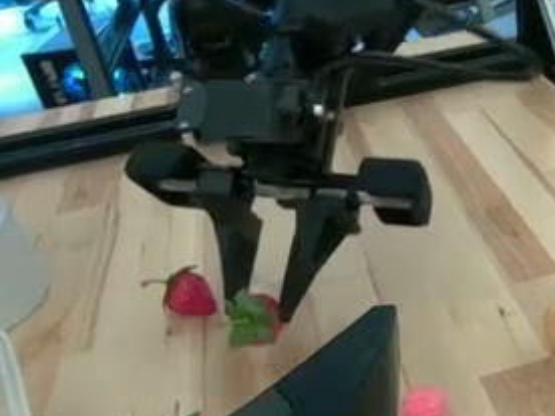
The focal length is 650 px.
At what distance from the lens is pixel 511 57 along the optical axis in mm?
761

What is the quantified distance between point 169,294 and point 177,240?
10.7cm

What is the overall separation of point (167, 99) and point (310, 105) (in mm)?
518

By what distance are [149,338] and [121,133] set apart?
34.4 cm

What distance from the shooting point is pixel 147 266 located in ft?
1.857

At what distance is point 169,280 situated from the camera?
0.491 m

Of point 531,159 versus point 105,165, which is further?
point 105,165

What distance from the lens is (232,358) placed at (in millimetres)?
448

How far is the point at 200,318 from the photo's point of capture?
1.612ft

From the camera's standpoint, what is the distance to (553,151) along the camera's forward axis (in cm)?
58.8

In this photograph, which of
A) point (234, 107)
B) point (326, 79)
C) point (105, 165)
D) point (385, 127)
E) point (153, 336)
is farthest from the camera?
point (105, 165)

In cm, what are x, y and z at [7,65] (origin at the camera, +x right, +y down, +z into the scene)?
(-133.6, -72.5, 369.6)

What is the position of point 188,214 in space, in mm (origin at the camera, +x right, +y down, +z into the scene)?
(-77, 6, 624)

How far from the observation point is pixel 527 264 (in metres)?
0.459

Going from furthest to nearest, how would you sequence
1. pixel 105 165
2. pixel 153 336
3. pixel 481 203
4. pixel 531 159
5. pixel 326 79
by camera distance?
pixel 105 165, pixel 531 159, pixel 481 203, pixel 153 336, pixel 326 79

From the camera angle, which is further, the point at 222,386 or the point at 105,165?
the point at 105,165

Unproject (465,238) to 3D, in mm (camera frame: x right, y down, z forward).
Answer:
(149, 24, 503)

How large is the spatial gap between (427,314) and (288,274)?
0.105 metres

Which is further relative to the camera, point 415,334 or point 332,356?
point 415,334

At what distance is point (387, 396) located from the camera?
8.8 centimetres

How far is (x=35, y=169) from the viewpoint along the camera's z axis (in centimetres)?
76.8

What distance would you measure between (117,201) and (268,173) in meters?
0.292

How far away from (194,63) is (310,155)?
37.2 centimetres
